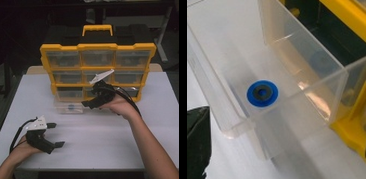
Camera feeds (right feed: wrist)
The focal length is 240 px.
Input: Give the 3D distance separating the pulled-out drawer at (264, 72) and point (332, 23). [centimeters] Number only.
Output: 9
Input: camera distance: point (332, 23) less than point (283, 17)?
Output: no
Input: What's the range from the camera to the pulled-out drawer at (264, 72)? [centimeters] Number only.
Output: 27
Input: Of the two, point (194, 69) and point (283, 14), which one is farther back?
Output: point (283, 14)
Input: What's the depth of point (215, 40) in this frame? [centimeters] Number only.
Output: 23
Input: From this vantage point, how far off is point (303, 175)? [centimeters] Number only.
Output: 21
